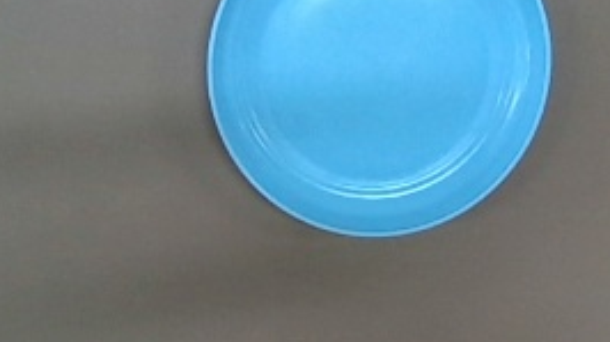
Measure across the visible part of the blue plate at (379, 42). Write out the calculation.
Physical size ≈ 19.6 cm
Opposite edges: (209, 64), (549, 64)
Apparent size = 549 - 209 = 340 px
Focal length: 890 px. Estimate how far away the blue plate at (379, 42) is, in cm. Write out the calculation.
Distance = focal length × physical size / apparent size = 890 × 19.6 / 340 = 51.3 cm
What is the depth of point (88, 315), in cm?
54.0
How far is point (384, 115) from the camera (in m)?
0.53
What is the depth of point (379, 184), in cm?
54.0
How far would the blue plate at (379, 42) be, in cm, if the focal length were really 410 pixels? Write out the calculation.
Distance = focal length × physical size / apparent size = 410 × 19.6 / 340 = 23.6 cm
